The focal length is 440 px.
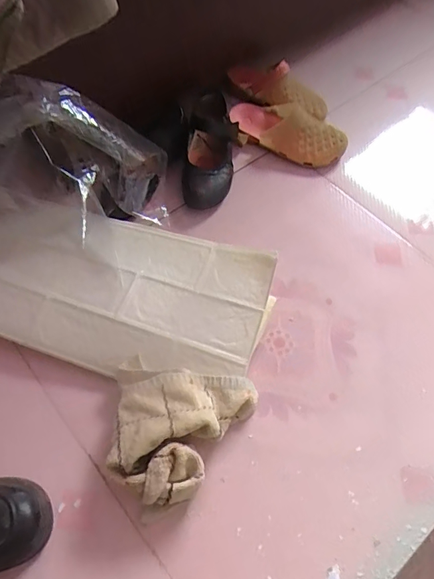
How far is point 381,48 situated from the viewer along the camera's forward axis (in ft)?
3.18

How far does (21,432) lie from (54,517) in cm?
13.3

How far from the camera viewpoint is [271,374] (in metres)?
0.63

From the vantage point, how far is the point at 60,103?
1.773 feet

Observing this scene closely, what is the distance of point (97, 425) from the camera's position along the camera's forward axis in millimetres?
585

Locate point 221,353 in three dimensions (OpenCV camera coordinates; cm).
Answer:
(0.7, 8.8, 60.2)

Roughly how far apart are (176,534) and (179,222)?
0.47 metres

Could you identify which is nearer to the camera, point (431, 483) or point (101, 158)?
point (431, 483)

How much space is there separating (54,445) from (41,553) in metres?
0.12

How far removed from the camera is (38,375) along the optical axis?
2.023 ft

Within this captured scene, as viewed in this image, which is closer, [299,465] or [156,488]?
[156,488]

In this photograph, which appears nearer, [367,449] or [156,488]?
[156,488]

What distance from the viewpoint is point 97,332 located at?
1.991 feet

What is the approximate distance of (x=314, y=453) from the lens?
0.58m

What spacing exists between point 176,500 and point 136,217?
44.1 cm

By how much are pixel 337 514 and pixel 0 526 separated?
394mm

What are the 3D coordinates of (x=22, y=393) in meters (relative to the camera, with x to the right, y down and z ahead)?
(-0.273, 0.146, 0.613)

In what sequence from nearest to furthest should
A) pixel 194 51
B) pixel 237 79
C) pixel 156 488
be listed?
pixel 156 488, pixel 194 51, pixel 237 79

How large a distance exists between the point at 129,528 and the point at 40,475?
135 millimetres

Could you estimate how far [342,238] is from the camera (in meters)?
0.75

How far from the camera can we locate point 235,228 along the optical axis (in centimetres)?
75.6

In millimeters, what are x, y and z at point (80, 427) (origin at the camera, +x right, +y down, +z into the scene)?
(-185, 186, 591)

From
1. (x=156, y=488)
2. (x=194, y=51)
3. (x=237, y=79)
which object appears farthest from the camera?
(x=237, y=79)
